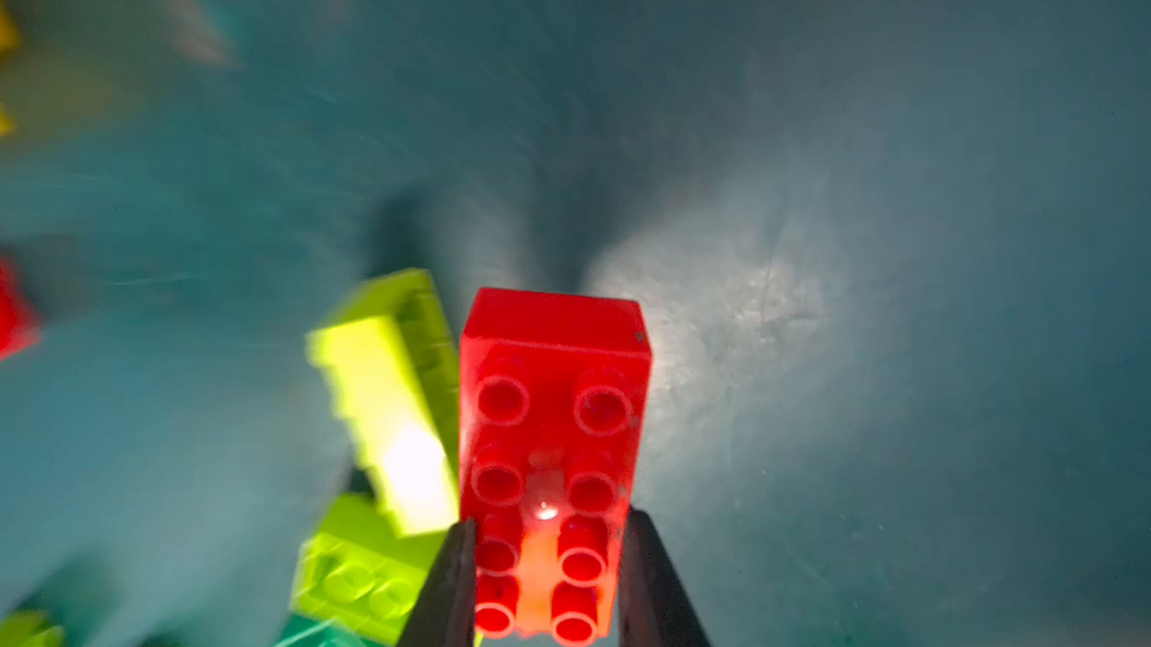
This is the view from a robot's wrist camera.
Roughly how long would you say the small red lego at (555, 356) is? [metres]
Approximately 0.059 metres
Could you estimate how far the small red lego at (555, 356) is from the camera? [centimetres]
Approximately 7.9 centimetres
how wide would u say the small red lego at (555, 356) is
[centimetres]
Approximately 2.9 centimetres
